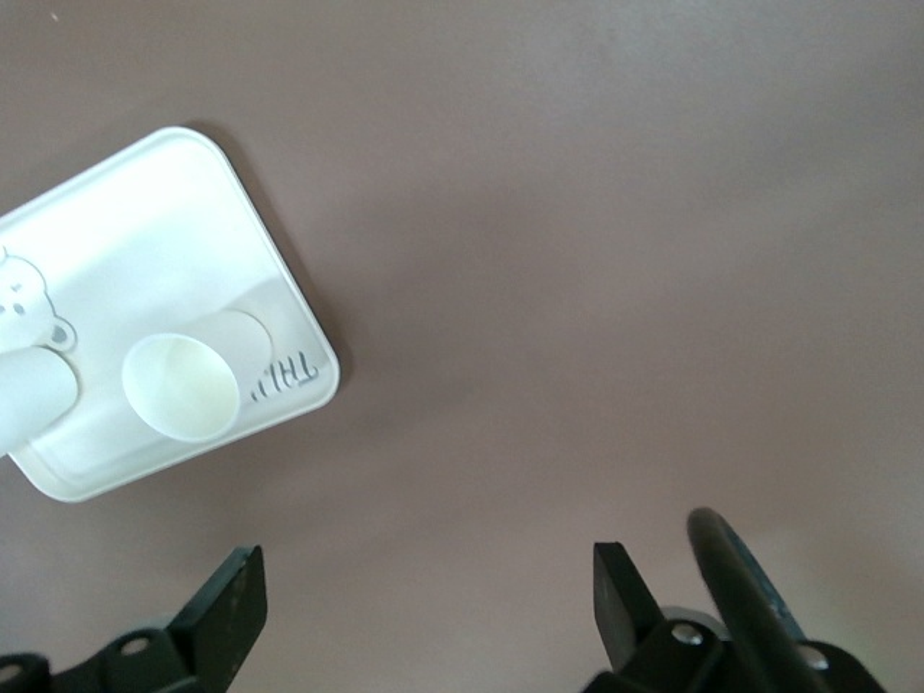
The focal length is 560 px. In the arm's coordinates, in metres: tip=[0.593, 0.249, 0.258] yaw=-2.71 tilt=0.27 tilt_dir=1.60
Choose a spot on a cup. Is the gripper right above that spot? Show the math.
Cup: at (188, 378)
Going straight down, the gripper lands at: (484, 305)
Gap right in the image ~ -0.209 m
Gap up in the image ~ -0.045 m
Image right, in the arm's axes = (cos(yaw), sin(yaw)) = (cos(-2.71), sin(-2.71)) = (-0.908, -0.418)
Image up, in the arm's axes = (-sin(yaw), cos(yaw)) = (0.418, -0.908)
Move = gap right * image right + gap up * image up = -0.209 * (-0.908, -0.418) + (-0.045) * (0.418, -0.908) = (0.171, 0.128) m
New position = tip + move = (0.593, 0.249) + (0.171, 0.128) = (0.764, 0.377) m
Distance to move = sqrt(0.171**2 + 0.128**2) = 0.214 m
Lined up (within 0.02 m)? 0.214 >= 0.02, so no
